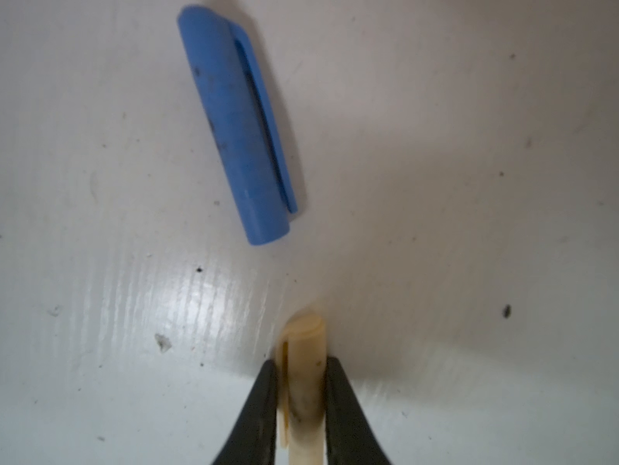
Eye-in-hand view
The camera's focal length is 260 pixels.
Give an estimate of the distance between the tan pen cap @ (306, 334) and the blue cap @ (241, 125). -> 6.3 cm
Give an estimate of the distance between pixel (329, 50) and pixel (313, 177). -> 3.3 cm
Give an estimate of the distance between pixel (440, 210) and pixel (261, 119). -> 6.2 cm
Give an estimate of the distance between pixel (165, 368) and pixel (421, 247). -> 10.0 cm
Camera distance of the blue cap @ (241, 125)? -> 6.6 cm
